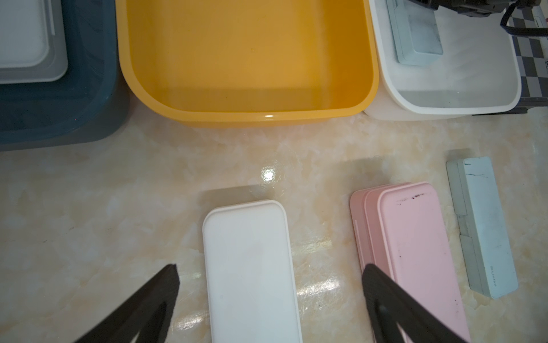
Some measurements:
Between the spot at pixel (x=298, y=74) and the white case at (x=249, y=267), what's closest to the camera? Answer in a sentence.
Comparing the spot at pixel (x=298, y=74) with the white case at (x=249, y=267), the nearer to the camera is the white case at (x=249, y=267).
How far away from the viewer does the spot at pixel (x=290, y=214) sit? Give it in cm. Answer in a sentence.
The camera sees the spot at pixel (x=290, y=214) at a depth of 24.3 centimeters.
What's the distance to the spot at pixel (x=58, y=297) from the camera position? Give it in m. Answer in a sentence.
In camera coordinates, the spot at pixel (x=58, y=297) has a depth of 0.178 meters.
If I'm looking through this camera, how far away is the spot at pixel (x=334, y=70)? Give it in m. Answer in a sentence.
From where the picture was taken, the spot at pixel (x=334, y=70) is about 0.268 meters away.
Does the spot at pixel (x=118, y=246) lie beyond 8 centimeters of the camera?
yes
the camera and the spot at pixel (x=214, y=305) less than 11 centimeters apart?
no
